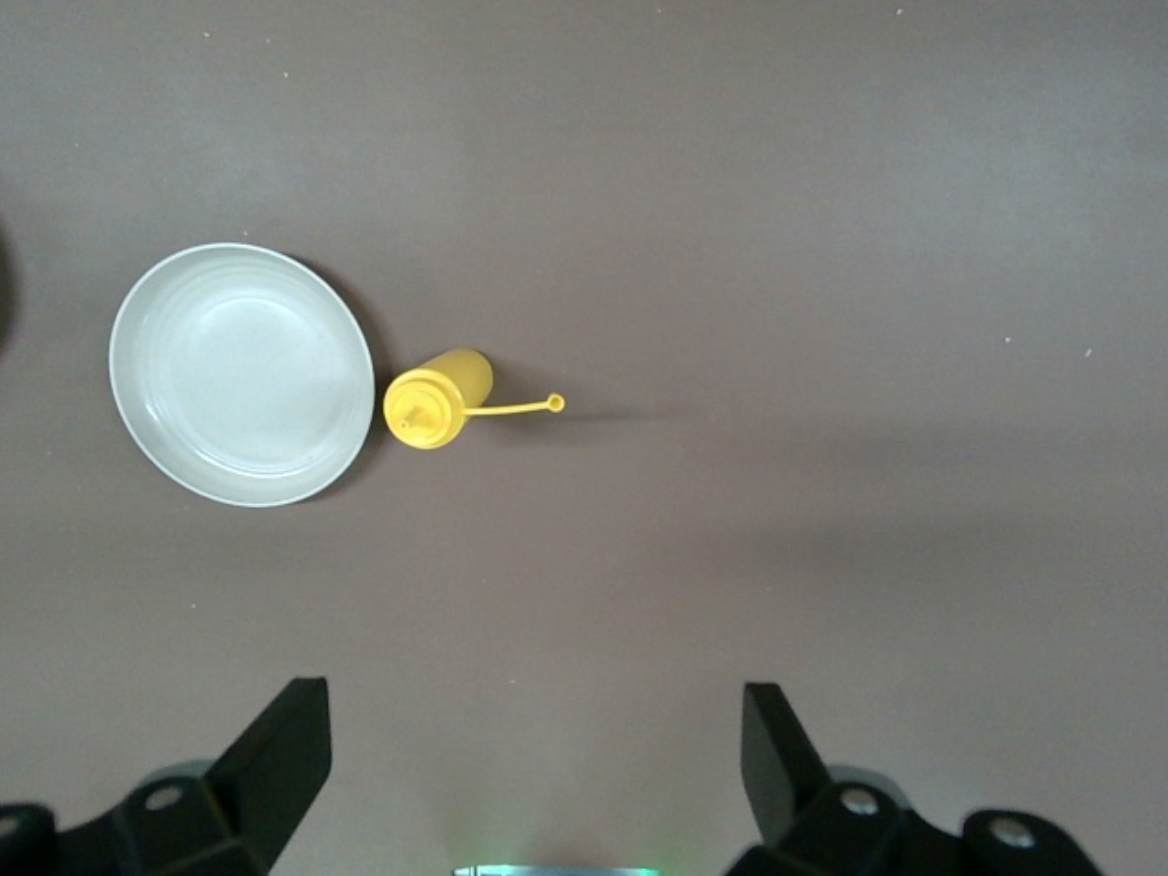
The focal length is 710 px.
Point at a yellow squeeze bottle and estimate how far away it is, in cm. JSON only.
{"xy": [431, 400], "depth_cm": 39.8}
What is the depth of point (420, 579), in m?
0.59
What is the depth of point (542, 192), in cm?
51.4
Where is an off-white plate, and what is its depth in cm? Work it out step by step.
Location: (241, 365)
Endpoints: (110, 375), (373, 375)
Size in the image = 373 − 110 = 263 px
Physical size ≈ 19.6 cm
Depth = focal length × physical size / size in the image = 710 × 19.6 / 263 = 52.9 cm
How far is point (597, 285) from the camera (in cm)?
52.9
